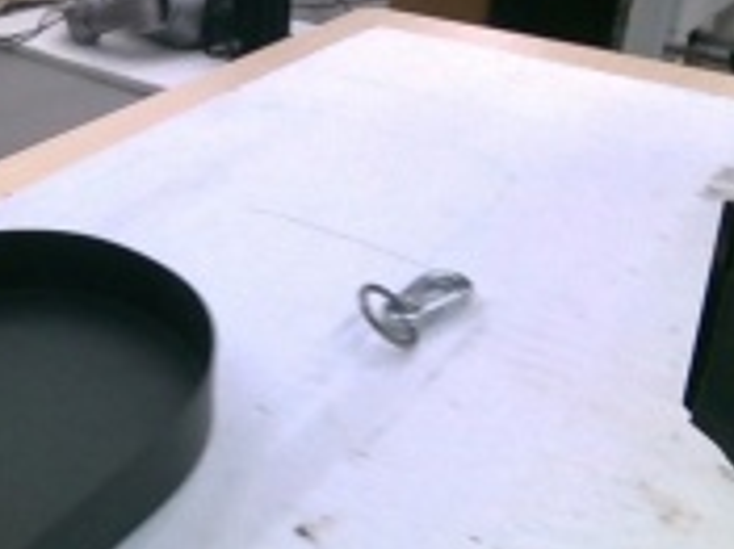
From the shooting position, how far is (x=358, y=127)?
0.57 meters

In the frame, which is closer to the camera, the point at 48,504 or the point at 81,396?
the point at 48,504

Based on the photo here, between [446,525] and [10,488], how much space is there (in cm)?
13.9

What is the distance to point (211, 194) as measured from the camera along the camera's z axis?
18.68 inches

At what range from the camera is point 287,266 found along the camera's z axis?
42.3 centimetres

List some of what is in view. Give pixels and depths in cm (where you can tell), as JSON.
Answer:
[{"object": "black oval tray", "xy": [115, 312], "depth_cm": 37.0}, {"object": "metal key ring clasp", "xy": [413, 303]}]

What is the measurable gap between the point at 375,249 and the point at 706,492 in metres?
0.17

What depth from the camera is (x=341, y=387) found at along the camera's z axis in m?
0.35

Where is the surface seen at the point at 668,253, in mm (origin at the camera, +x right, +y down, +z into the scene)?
(136, -12, 465)

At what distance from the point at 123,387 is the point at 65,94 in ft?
6.90

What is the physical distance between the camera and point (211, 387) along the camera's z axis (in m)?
0.31

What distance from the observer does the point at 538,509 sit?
314 millimetres

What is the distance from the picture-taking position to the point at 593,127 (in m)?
0.59

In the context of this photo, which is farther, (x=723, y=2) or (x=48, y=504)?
(x=723, y=2)

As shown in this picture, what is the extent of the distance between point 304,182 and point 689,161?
0.22 meters

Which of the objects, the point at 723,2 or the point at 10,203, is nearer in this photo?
the point at 10,203

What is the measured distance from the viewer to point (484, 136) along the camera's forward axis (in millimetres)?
567

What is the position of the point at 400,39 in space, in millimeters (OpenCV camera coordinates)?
(25, -186, 727)
